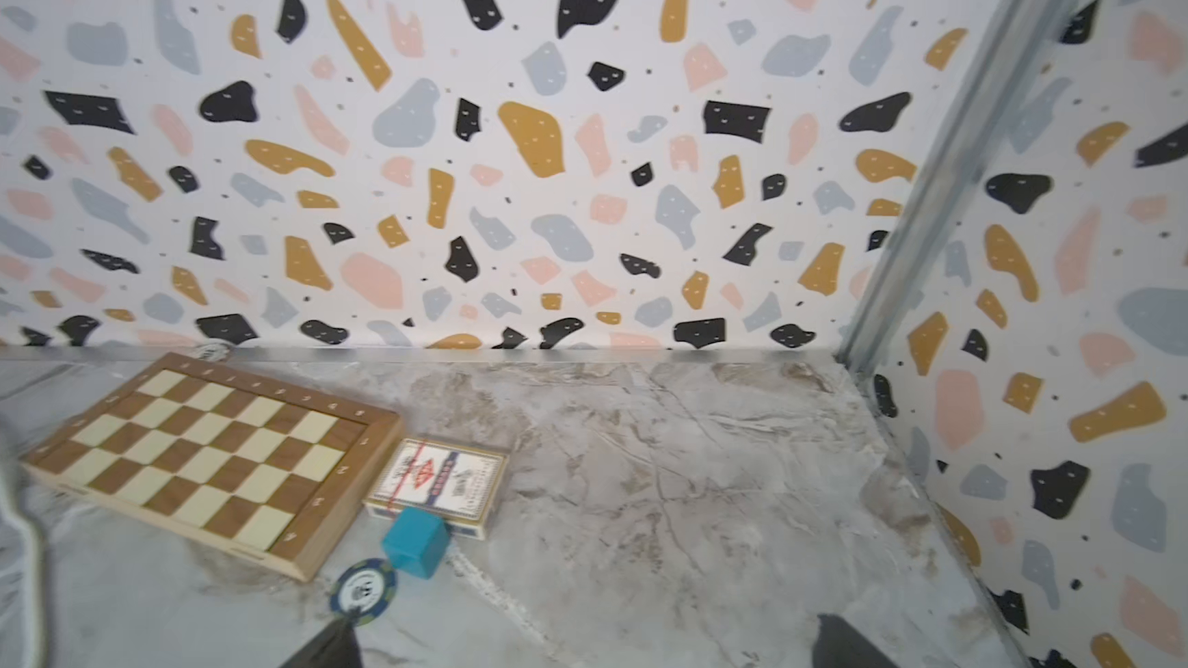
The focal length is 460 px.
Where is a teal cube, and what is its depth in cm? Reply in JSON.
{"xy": [417, 535], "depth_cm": 29.9}
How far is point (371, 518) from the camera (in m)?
0.34
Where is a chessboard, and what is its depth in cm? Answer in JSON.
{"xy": [235, 458], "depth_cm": 33.7}
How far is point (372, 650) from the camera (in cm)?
27.9
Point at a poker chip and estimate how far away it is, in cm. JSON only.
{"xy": [362, 592], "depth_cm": 30.0}
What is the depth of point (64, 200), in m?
0.40
